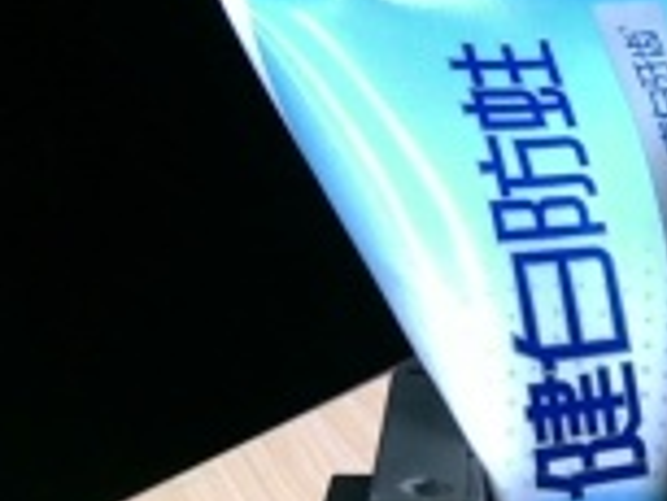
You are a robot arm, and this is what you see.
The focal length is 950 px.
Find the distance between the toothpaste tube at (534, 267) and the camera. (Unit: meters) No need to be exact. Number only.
0.08
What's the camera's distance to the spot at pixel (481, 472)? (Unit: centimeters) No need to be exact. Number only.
8
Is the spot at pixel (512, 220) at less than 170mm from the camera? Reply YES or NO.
YES
